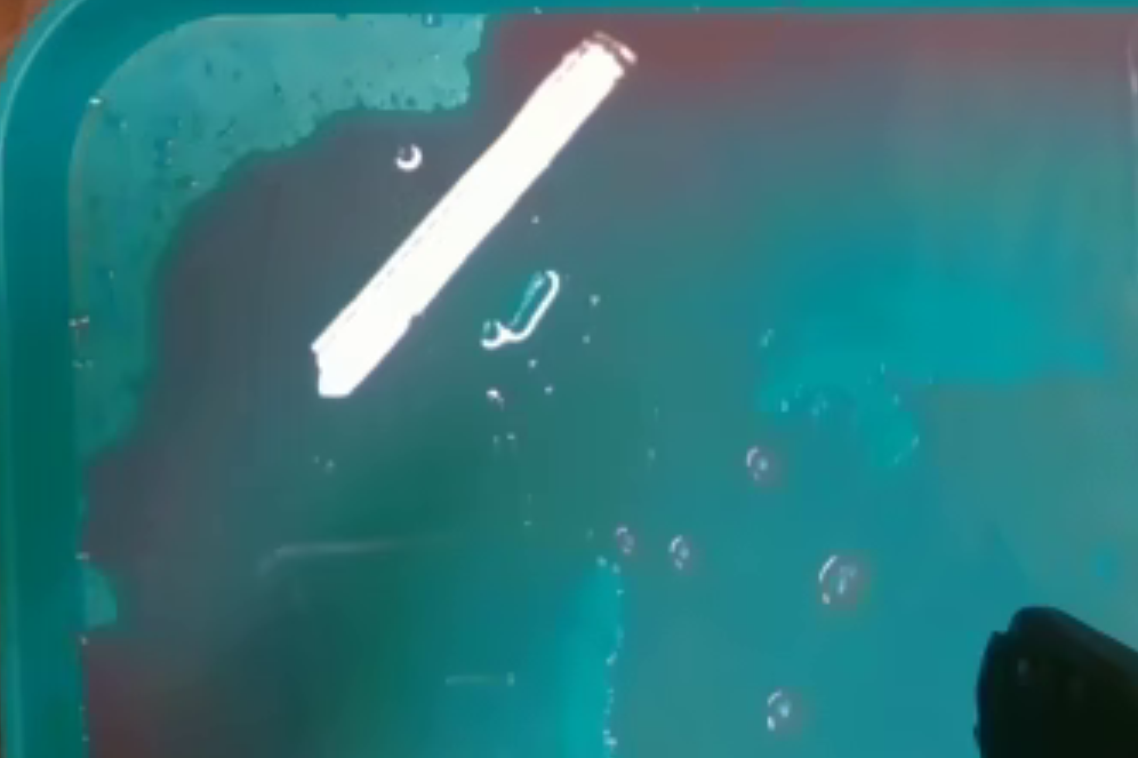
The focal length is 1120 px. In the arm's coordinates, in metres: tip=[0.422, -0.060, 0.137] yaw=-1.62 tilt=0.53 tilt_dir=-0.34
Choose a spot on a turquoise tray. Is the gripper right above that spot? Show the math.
Turquoise tray: pixel (227, 22)
Going straight down, the gripper lands at: (334, 455)
Error right in the picture ≈ -0.024 m
Error up in the picture ≈ 0.090 m
Picture right, in the arm's axes = (cos(yaw), sin(yaw)) = (cos(-1.62), sin(-1.62)) = (-0.049, -0.999)
Picture up, in the arm's axes = (-sin(yaw), cos(yaw)) = (0.999, -0.049)
Move = error right * picture right + error up * picture up = -0.024 * (-0.049, -0.999) + 0.090 * (0.999, -0.049) = (0.091, 0.020) m
Goal = tip + move = (0.422, -0.060) + (0.091, 0.020) = (0.513, -0.040) m
Length of the move = sqrt(0.091^2 + 0.020^2) = 0.093 m
Lined up (within 0.02 m)? 0.093 >= 0.02, so no
